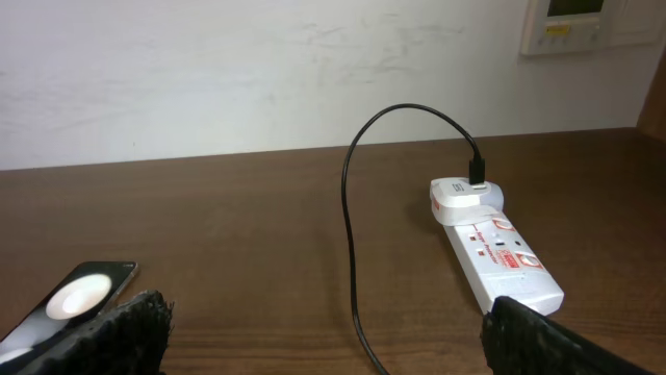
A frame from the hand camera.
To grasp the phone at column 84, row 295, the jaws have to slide left.
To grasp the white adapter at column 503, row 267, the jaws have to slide right.
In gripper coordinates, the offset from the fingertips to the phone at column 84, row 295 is 24.6 centimetres left, 16.6 centimetres down and 18.4 centimetres forward.
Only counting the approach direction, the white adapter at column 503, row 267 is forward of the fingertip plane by 17.3 centimetres.
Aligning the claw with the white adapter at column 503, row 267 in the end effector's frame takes 15.4 centimetres right and 11.9 centimetres down.
